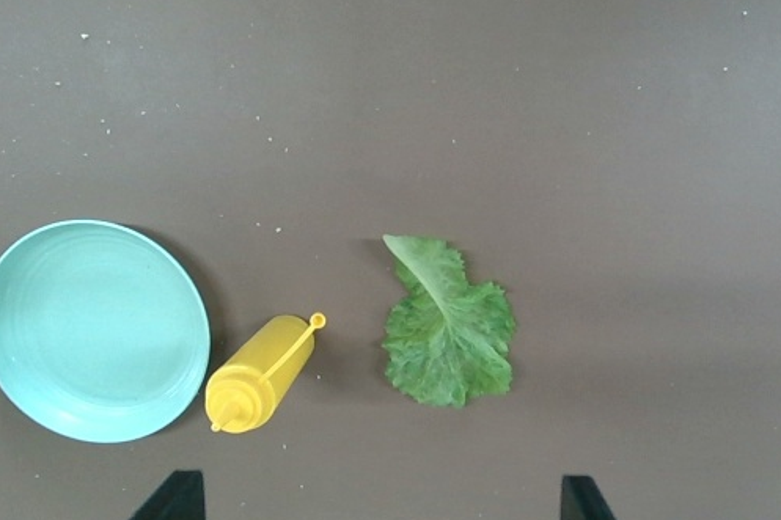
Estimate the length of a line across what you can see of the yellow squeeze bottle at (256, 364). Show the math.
True size ≈ 4.4 cm
Edge pixels: (236, 352), (289, 385)
Apparent size = √((289 − 236)² + (385 − 352)²) = 62 px
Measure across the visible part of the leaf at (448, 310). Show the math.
True size ≈ 14.0 cm
Edge pixels: (447, 404), (449, 247)
Apparent size = √((449 − 447)² + (404 − 247)²) = 157 px
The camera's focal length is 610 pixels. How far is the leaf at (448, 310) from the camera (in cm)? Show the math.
Distance from the camera = focal length × true size / apparent size = 610 × 14.0 / 157 = 54.4 cm
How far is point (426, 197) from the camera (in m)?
0.521
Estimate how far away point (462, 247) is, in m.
0.529
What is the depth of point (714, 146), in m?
0.513
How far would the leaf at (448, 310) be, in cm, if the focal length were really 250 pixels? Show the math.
Distance from the camera = focal length × true size / apparent size = 250 × 14.0 / 157 = 22.3 cm
